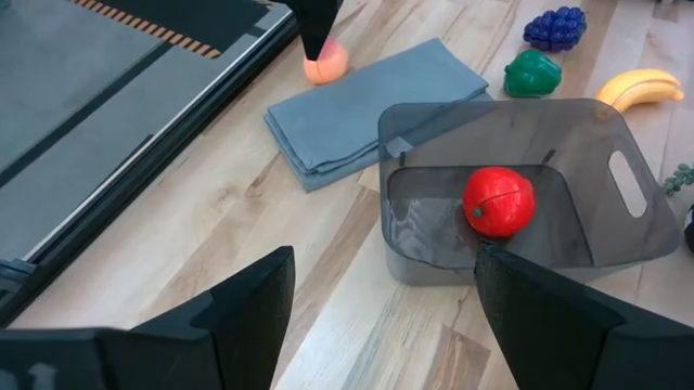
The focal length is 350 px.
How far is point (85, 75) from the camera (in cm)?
180.1
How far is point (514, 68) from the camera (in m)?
0.378
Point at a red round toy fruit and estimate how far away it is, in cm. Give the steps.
Pixel: (497, 194)
Opposite edges: (499, 167), (499, 236)
Span in pixels = 236 - 167 = 69 px
Real span ≈ 5.8 cm
Depth = focal length · real span / span in pixels = 350 · 5.8 / 69 = 29.4 cm
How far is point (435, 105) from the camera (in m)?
0.296
